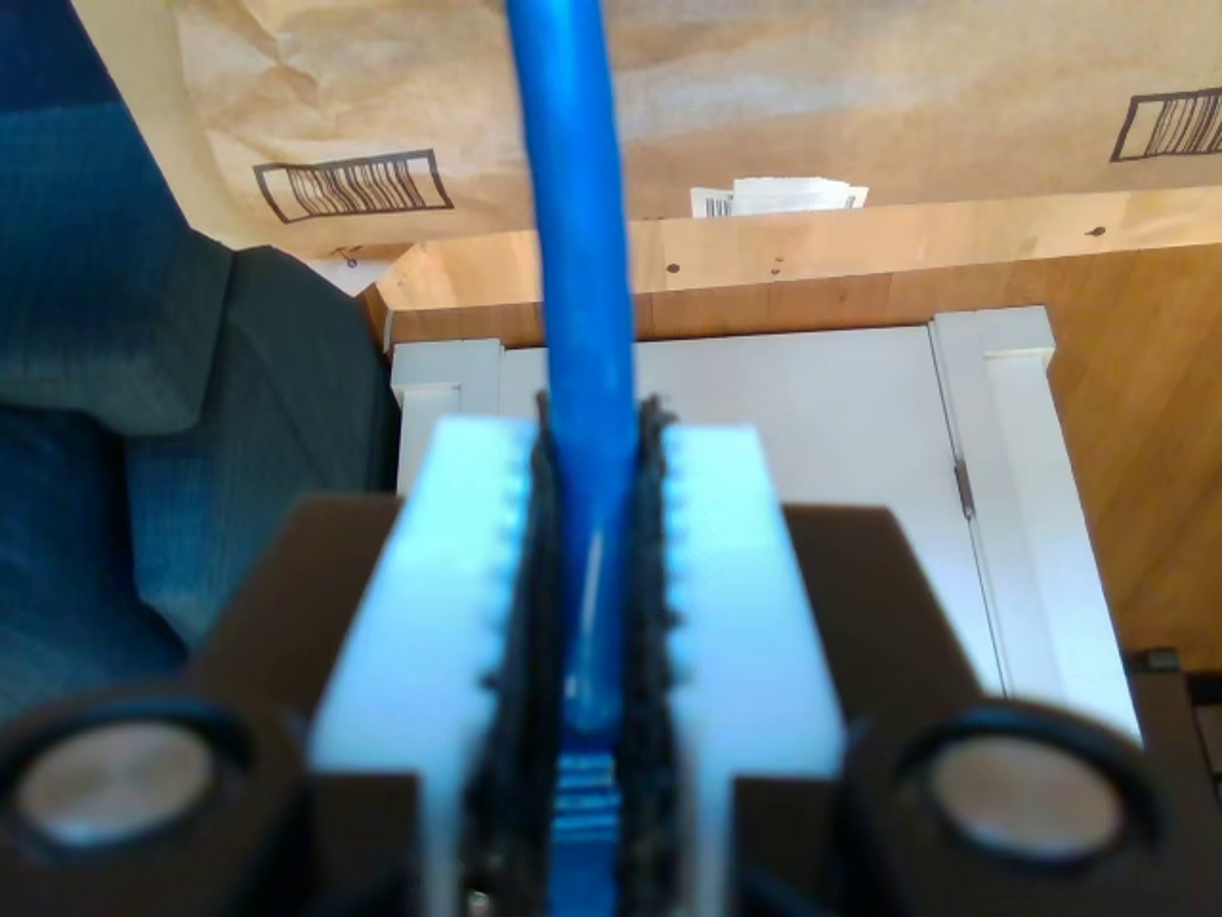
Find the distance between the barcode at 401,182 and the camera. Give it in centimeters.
47.4 cm.
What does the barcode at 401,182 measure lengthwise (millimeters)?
72 mm.
